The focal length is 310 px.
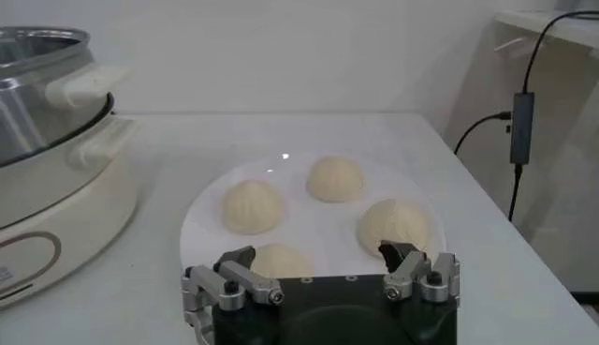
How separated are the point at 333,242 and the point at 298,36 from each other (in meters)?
0.451

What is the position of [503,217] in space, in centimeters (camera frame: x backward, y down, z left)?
(-42.5, 5.3, -27.9)

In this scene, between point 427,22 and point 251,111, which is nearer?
point 427,22

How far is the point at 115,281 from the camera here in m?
0.331

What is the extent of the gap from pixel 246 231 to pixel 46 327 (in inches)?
8.32

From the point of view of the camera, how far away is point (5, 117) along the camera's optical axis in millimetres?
259

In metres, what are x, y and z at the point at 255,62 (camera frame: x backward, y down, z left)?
(-0.660, -0.249, 0.100)

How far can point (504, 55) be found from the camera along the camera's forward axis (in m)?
0.624

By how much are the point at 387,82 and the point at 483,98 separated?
0.718 feet

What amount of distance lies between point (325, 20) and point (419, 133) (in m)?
0.300

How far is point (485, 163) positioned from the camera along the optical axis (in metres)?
0.741

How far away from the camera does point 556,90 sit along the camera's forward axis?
1.920 ft

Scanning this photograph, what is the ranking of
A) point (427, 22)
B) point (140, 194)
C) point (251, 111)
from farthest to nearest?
point (251, 111)
point (427, 22)
point (140, 194)

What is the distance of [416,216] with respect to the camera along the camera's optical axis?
1.164 ft

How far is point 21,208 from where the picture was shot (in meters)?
0.288

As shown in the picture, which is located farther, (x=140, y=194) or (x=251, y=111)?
(x=251, y=111)

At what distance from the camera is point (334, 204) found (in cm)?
43.6

